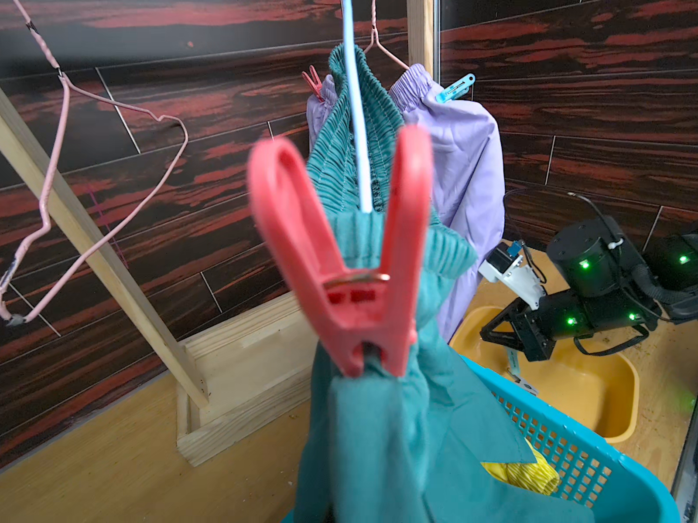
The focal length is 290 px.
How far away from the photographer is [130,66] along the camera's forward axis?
0.461m

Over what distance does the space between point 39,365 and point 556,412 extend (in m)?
0.765

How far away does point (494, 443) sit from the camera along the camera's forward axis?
313 millimetres

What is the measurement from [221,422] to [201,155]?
0.424m

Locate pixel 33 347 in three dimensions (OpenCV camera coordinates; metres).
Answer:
(-0.497, 0.127, 0.504)

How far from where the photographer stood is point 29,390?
51.9 cm

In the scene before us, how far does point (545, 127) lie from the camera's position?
64.6 cm

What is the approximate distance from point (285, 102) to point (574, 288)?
585 mm

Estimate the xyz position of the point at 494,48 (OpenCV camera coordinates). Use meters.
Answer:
(0.339, -0.465, 0.664)

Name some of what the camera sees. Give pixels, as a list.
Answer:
- red-pink clothespin (349,273)

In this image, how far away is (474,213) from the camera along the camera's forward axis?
1.250ft

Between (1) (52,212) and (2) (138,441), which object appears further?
(2) (138,441)

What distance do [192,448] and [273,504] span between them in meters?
0.140

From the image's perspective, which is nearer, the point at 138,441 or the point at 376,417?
the point at 376,417

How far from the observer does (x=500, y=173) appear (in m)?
0.367

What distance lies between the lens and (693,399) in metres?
0.391

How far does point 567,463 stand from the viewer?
31.0 cm

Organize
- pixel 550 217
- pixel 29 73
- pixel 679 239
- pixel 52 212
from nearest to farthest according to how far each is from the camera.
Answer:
pixel 679 239, pixel 52 212, pixel 29 73, pixel 550 217
